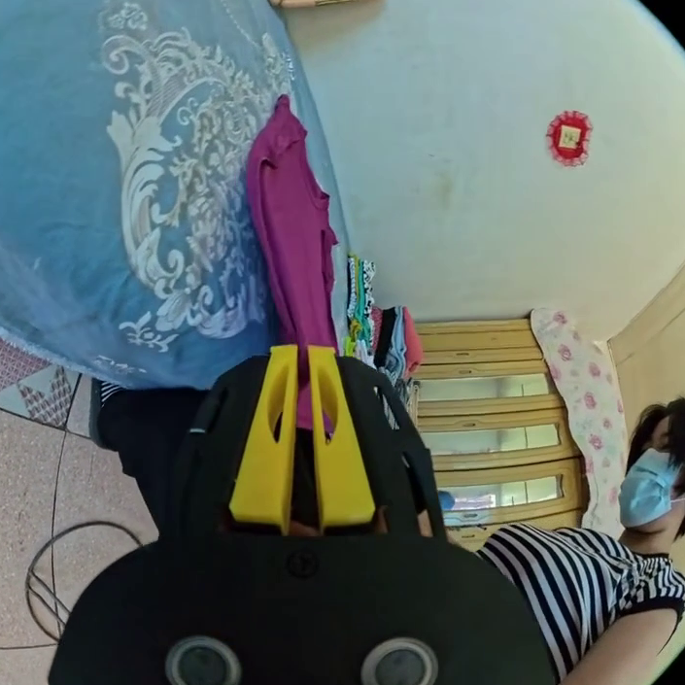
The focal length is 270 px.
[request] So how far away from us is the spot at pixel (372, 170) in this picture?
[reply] about 1157 millimeters
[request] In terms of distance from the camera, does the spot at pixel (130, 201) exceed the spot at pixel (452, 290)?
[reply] no
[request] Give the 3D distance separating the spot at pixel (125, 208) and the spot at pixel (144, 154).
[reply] about 61 millimeters
